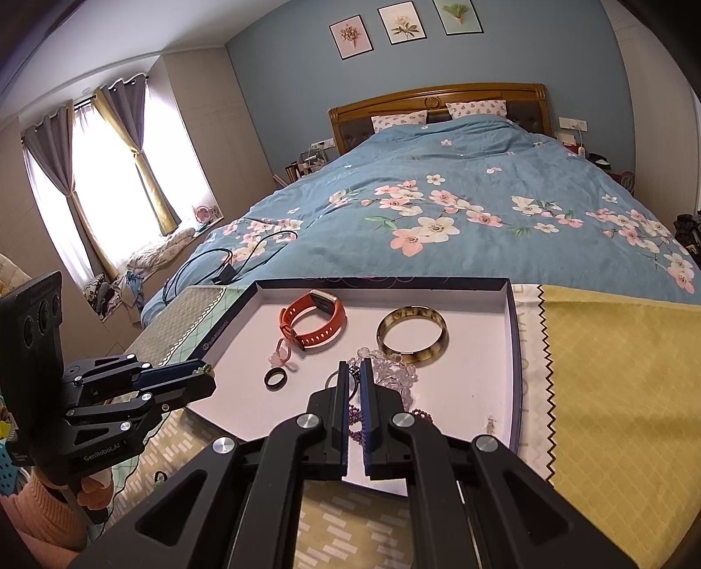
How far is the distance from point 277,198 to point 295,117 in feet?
5.250

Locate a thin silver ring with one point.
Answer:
(334, 382)

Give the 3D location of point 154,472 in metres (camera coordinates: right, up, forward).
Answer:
(-0.193, -0.167, 0.170)

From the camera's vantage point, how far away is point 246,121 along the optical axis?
2.221m

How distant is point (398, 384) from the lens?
0.189 metres

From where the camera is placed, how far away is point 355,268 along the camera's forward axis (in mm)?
489

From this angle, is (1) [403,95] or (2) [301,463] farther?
(1) [403,95]

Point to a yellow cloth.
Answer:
[614,372]

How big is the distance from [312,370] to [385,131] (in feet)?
6.295

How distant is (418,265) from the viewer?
0.439 m

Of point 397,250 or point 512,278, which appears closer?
point 512,278

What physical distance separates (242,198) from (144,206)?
1.016 metres

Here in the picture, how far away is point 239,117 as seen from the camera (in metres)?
2.129

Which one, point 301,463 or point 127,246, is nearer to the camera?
point 301,463

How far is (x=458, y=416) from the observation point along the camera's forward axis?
0.539 ft

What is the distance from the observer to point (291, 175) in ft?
7.392

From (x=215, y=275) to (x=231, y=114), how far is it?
2403 mm

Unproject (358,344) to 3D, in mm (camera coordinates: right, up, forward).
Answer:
(6, -37, 243)

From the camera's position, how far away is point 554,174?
68.9cm
